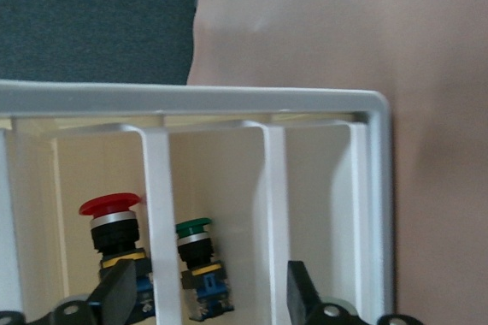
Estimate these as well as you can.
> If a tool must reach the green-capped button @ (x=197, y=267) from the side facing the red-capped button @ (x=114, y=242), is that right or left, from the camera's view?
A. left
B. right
A. left
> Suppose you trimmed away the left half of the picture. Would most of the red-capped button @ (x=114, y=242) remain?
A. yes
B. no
B. no
